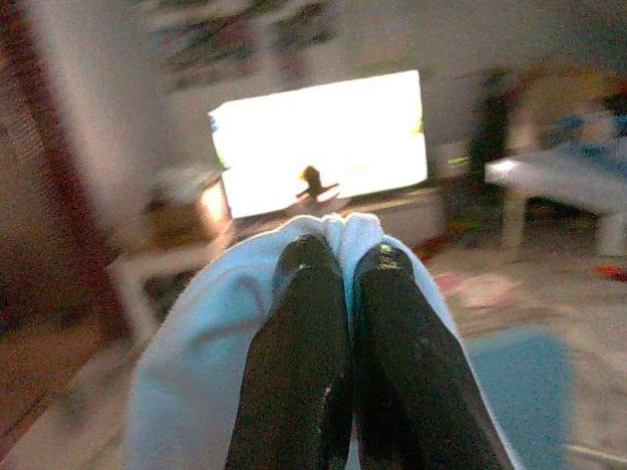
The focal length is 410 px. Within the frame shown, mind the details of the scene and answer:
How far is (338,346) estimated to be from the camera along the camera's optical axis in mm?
61

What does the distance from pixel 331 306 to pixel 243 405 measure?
21 millimetres

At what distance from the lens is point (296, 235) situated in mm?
99

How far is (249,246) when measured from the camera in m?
0.109

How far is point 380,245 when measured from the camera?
0.284 feet

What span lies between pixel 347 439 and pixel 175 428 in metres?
0.052

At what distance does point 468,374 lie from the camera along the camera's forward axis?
0.060m

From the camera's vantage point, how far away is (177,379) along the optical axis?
0.097m

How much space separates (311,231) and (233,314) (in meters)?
0.028

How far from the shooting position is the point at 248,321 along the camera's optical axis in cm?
9.9

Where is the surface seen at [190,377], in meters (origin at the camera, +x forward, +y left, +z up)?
(0.096, 0.030, -0.035)

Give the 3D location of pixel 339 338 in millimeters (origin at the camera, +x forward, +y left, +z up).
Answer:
(62, -4, -16)

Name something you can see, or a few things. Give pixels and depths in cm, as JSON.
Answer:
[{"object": "white cloth", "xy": [212, 345], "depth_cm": 9.7}]

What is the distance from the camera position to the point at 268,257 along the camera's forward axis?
0.103 metres

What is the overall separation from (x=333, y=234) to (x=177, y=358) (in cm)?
4.9
